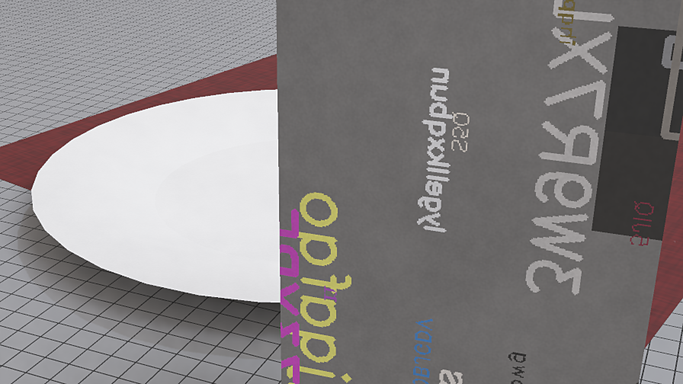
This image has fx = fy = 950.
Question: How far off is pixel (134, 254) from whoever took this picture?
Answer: About 0.395 m from the camera.

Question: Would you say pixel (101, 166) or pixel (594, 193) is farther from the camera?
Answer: Pixel (101, 166) is more distant.

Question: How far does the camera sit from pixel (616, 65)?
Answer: The camera is 0.204 m from pixel (616, 65).

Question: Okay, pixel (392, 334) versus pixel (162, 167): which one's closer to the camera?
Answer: It looks like pixel (392, 334) is nearer.

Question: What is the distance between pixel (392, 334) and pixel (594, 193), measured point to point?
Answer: Approximately 0.066 m.

